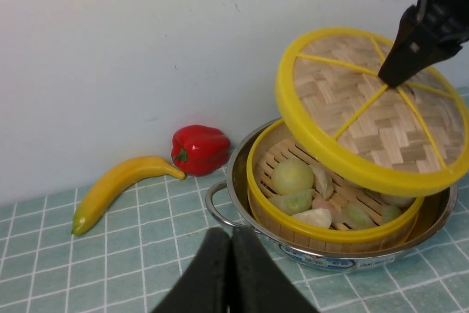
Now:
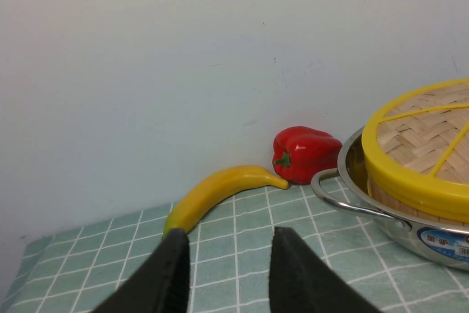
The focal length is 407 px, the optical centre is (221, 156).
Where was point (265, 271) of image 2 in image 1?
[166, 263]
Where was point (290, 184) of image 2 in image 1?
[186, 175]
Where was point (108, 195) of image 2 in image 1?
[10, 182]
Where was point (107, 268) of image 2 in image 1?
[19, 259]
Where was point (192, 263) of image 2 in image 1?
[103, 256]
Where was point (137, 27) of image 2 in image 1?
[37, 33]
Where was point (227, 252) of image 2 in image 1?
[133, 244]
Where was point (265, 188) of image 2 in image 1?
[165, 177]
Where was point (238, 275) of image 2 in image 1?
[144, 267]
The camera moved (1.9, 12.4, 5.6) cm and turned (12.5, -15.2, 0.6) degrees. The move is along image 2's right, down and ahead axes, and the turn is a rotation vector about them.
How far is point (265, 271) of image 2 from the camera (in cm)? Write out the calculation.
Match in image 1: (166, 263)
Lens distortion: small
Without the rotation = (166, 263) rotated by (-12.5, 15.2, -0.6) degrees = (277, 366)
Parallax in y = 366 - 271 = 95 px
Pixels from centre = 366 - 156 = 210 px
Depth = (focal length * move down - pixels from centre * move ahead) / parallax = (407 * 12.4 - 210 * 5.6) / 95 = (5046.8 - 1176) / 95 = 3870.8 / 95 = 40.7 cm
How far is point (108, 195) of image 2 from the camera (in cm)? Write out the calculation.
Match in image 1: (10, 182)
Lens distortion: small
Without the rotation = (10, 182) rotated by (-12.5, 15.2, -0.6) degrees = (129, 269)
Parallax in y = 269 - 195 = 74 px
Pixels from centre = 269 - 156 = 113 px
Depth = (focal length * move down - pixels from centre * move ahead) / parallax = (407 * 12.4 - 113 * 5.6) / 74 = (5046.8 - 632.8) / 74 = 4414 / 74 = 59.6 cm
